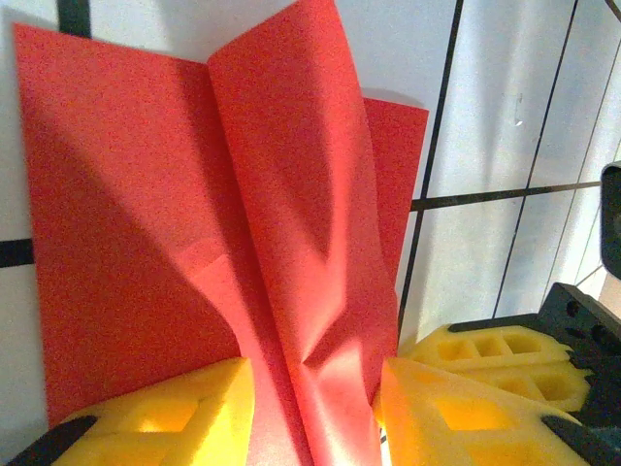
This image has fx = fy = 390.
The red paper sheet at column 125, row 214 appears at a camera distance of six centimetres.
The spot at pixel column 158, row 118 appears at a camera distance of six centimetres.
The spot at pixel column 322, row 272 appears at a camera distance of nine centimetres.
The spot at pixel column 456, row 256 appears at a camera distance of sixteen centimetres.
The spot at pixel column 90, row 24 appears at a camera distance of five centimetres.
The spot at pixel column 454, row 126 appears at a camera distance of thirteen centimetres.
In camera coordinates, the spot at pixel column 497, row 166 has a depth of sixteen centimetres.
